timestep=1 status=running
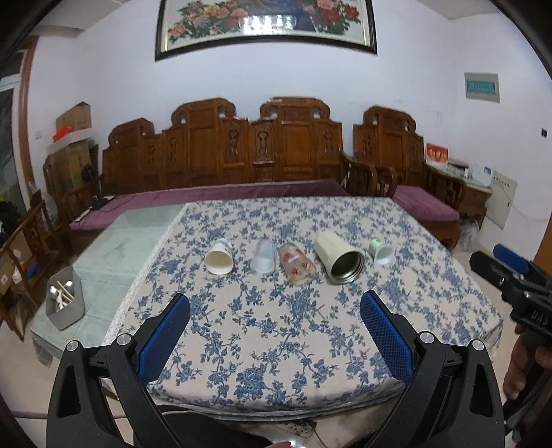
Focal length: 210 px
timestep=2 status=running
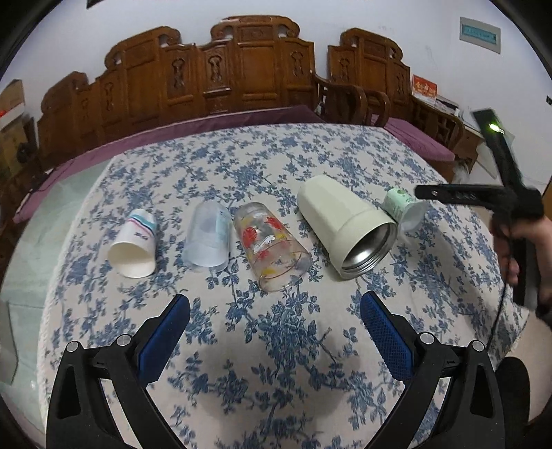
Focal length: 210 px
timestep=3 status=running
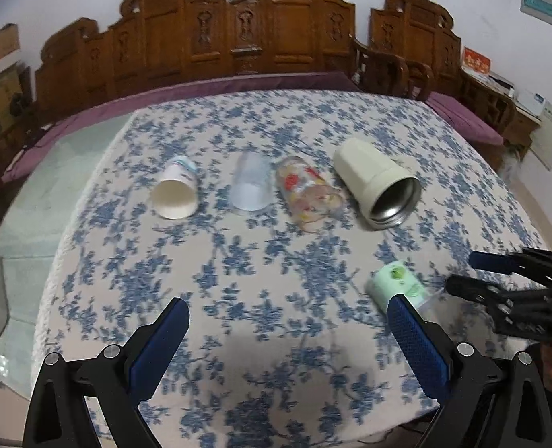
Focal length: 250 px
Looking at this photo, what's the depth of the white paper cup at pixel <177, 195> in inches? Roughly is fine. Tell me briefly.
It's about 13 in away.
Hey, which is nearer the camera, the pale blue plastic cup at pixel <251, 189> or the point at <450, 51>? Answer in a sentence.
The pale blue plastic cup at pixel <251, 189> is nearer the lens.
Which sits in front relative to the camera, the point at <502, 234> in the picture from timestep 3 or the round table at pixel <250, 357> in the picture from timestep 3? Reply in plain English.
The round table at pixel <250, 357> in the picture from timestep 3, I think.
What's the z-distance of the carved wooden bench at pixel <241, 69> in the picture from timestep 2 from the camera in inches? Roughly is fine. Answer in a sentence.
The camera is 37 in from the carved wooden bench at pixel <241, 69> in the picture from timestep 2.
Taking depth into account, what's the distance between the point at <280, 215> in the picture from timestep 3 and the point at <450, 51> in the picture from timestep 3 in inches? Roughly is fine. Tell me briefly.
I'd say 68 in.
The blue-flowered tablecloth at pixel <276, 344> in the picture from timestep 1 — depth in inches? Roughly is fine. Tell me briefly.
About 14 in from the camera.
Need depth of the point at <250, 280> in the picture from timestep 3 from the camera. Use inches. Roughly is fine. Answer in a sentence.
The camera is 11 in from the point at <250, 280> in the picture from timestep 3.
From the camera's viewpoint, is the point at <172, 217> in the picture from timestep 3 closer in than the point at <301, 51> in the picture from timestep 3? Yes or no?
yes
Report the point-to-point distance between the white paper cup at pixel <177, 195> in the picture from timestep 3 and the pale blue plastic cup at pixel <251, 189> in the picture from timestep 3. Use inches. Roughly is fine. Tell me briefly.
It's about 4 in.
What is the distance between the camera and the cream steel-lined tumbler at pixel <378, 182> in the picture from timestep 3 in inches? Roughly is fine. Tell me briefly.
Its depth is about 11 in.
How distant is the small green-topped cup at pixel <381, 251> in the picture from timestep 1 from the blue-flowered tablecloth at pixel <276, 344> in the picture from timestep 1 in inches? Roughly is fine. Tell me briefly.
It comes to 15 in.
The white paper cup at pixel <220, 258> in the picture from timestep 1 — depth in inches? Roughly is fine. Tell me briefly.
It's about 20 in away.
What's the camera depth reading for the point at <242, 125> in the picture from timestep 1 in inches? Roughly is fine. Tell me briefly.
Approximately 55 in.
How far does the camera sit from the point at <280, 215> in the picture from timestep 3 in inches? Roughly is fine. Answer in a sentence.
The point at <280, 215> in the picture from timestep 3 sits about 14 in away.
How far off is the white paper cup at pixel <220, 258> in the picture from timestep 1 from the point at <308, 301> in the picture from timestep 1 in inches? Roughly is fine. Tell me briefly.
The distance is about 9 in.
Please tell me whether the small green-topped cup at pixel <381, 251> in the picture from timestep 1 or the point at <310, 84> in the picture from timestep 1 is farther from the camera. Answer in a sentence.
The point at <310, 84> in the picture from timestep 1 is further away.
